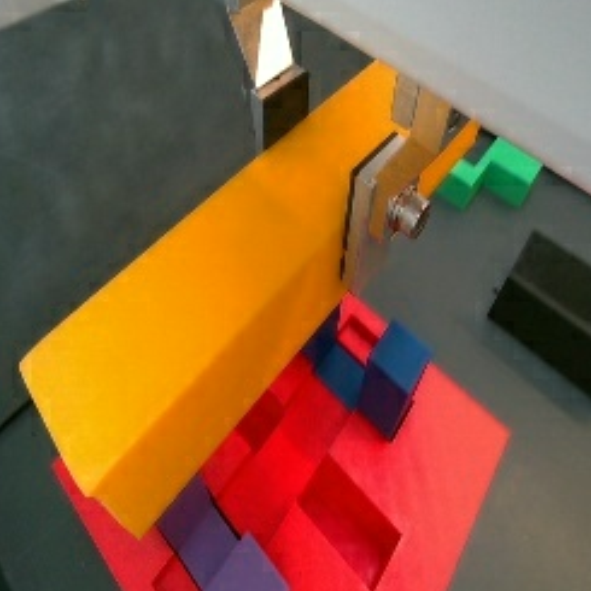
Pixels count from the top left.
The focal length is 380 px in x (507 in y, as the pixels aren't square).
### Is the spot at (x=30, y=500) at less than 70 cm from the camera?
Yes.

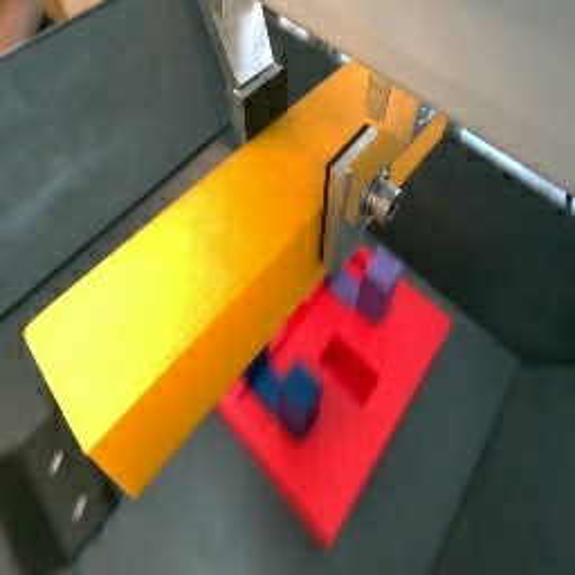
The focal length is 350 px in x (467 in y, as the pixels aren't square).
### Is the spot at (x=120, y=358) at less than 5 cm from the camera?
No.

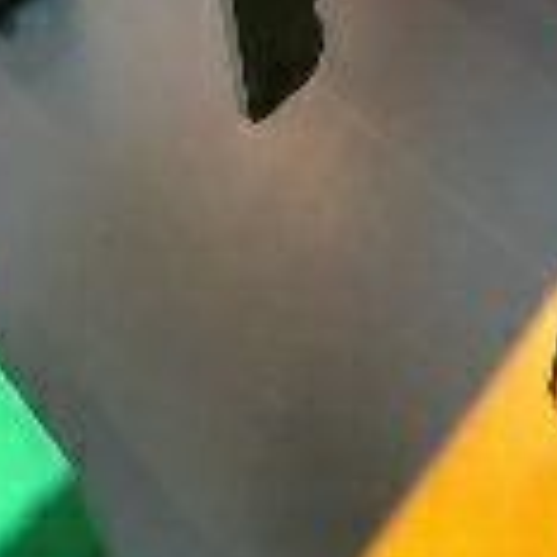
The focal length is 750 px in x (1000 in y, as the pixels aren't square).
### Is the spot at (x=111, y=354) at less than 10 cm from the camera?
No.

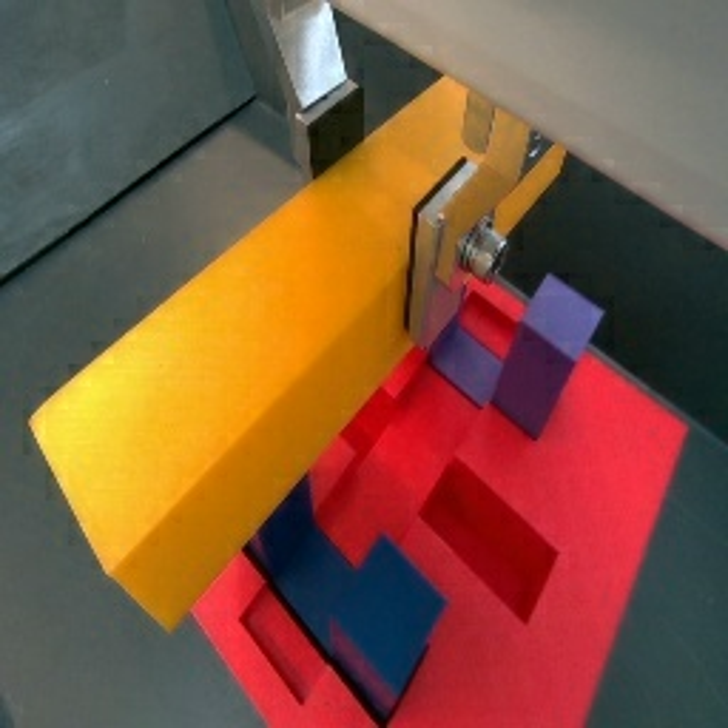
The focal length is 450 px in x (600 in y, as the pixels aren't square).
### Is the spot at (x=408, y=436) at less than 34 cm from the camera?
Yes.

